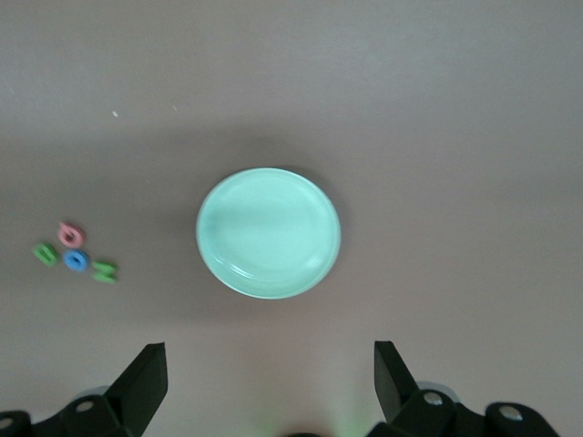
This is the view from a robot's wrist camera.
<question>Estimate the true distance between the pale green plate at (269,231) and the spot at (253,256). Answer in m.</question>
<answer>roughly 0.046 m</answer>
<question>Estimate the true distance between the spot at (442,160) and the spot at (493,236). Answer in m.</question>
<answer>roughly 0.144 m</answer>
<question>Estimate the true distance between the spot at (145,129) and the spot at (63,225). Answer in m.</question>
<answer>roughly 0.198 m</answer>
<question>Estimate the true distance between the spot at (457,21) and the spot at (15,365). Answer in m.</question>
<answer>roughly 0.866 m</answer>
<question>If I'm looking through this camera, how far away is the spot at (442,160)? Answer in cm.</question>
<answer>roughly 48.1 cm</answer>
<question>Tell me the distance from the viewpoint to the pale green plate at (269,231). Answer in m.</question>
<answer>roughly 0.515 m</answer>
